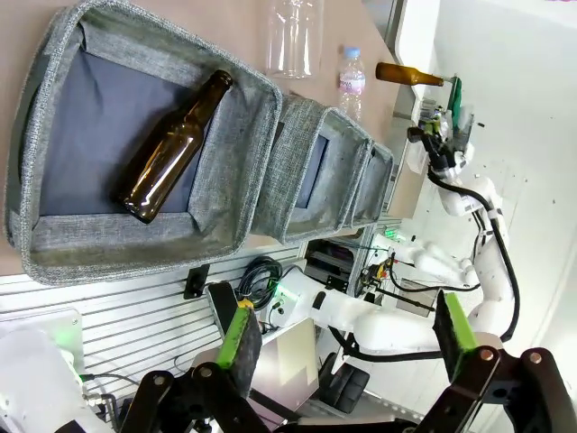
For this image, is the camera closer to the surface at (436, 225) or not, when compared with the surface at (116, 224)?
no
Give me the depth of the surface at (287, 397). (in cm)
114.8
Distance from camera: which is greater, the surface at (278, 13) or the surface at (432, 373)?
surface at (432, 373)
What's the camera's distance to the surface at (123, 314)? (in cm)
54.4
